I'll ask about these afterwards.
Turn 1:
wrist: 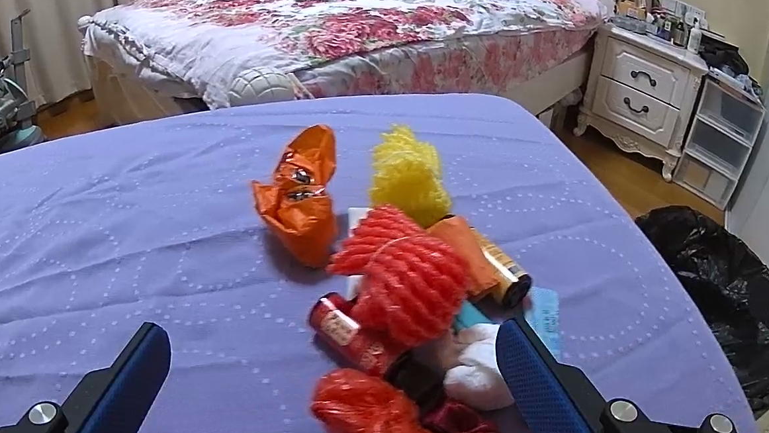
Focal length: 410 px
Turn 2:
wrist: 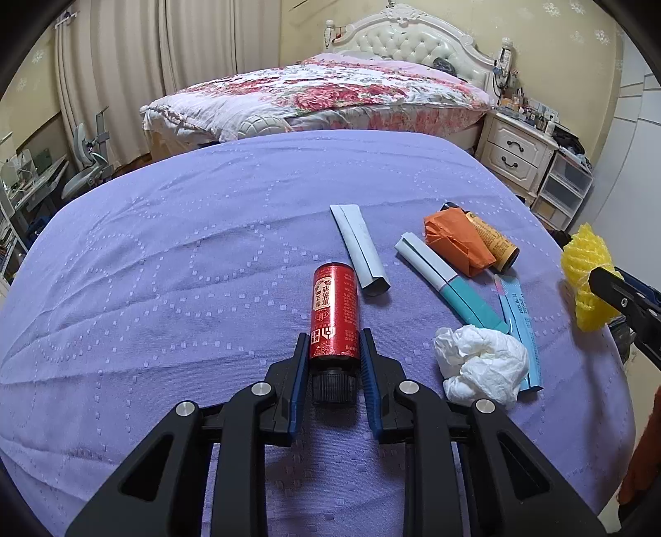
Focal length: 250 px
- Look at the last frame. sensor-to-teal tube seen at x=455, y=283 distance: 5.7 inches
